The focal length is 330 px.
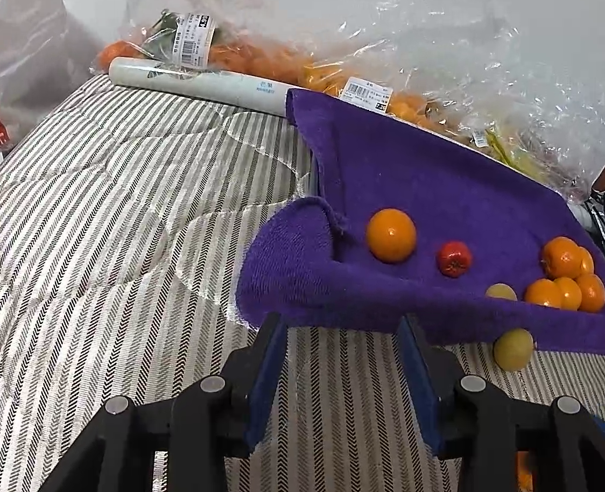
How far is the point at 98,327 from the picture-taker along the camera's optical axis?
0.442 feet

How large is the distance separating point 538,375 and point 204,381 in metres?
0.222

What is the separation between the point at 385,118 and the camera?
11.60 inches

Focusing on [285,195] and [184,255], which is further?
[285,195]

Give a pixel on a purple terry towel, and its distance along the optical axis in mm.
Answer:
[428,187], 291 mm

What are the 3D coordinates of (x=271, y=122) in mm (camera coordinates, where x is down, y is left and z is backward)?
(-119, 33, -305)

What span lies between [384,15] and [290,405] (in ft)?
1.320

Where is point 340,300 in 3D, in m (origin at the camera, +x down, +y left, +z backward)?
(0.026, -0.018, -0.154)

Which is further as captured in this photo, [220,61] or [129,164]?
[220,61]

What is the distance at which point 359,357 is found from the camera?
16.4cm

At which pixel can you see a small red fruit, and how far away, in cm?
[454, 258], 20.3 cm

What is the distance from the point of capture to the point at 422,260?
0.720 ft

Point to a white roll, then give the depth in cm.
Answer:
(197, 81), 28.3 cm

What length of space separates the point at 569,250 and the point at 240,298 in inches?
11.12

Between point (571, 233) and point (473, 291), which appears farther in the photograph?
point (571, 233)

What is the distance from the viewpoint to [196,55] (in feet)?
0.856

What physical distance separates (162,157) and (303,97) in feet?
0.416

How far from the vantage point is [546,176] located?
13.36 inches

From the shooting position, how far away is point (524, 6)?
1.026ft

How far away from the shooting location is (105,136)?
0.229 meters
